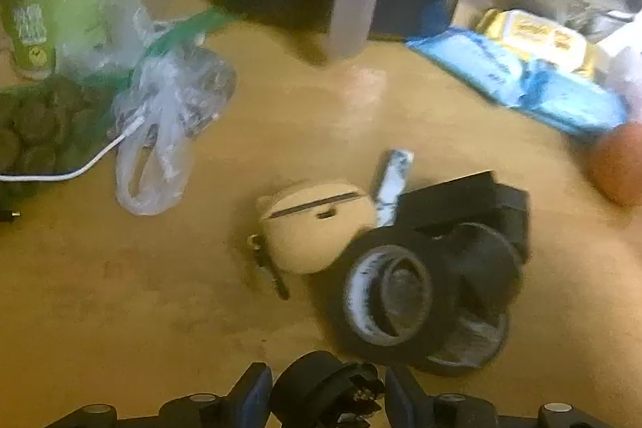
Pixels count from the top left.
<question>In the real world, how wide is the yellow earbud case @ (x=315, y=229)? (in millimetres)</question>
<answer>67 mm or so.</answer>
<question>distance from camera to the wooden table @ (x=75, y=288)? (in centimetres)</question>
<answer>Looks like 25.7 cm.</answer>
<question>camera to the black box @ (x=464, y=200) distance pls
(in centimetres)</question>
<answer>The depth is 29.6 cm.</answer>
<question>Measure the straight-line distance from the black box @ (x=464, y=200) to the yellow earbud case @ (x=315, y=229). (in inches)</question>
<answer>Estimated: 4.0 in.</answer>
